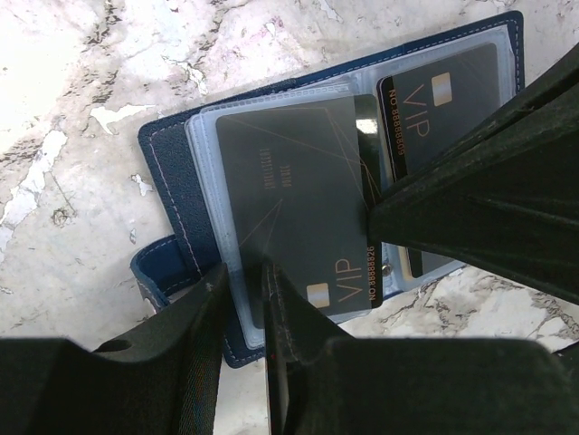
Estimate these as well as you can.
Question: In a horizontally flipped, selfie-style version of this photo, is the black credit card near (440, 97) on the right or left?
Answer: left

Question: From the wrist camera's view, on which side of the gripper, left or right, could another object sit without sharing the black credit card near (440, 97)'s side?
Answer: left

